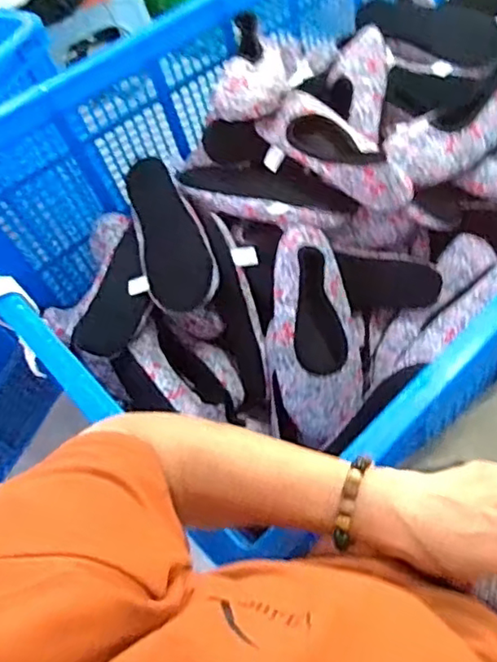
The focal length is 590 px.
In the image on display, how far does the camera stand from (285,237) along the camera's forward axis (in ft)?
2.43

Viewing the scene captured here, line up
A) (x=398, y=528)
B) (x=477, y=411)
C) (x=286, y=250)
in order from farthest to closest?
1. (x=286, y=250)
2. (x=477, y=411)
3. (x=398, y=528)

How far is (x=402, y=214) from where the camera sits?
0.78 m

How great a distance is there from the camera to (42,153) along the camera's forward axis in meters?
0.88

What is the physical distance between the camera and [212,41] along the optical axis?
0.92m

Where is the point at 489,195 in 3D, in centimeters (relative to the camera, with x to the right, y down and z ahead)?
(34.1, -19.1, 77.3)

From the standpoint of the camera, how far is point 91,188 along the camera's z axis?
0.94 metres

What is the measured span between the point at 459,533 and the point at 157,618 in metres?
0.20

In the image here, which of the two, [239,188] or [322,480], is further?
[239,188]

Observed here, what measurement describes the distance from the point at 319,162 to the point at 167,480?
485 millimetres

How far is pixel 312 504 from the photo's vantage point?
36.6 cm

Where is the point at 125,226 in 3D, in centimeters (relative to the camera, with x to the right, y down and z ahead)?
(-17.5, -15.9, 93.9)

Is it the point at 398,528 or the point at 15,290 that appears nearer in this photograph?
the point at 398,528

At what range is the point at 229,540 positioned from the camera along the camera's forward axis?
1.476ft

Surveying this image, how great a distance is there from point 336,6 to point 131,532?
3.349 ft

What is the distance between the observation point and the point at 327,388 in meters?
0.74

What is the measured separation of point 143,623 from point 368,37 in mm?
833

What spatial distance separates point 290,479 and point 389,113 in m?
0.64

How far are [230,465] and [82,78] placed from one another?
0.67 m

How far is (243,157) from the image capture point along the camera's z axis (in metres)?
0.89

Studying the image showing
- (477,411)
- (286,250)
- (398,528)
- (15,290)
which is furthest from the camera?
(286,250)

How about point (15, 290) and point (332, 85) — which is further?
point (332, 85)

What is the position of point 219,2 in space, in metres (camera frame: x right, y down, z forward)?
(-0.035, -0.489, 0.885)
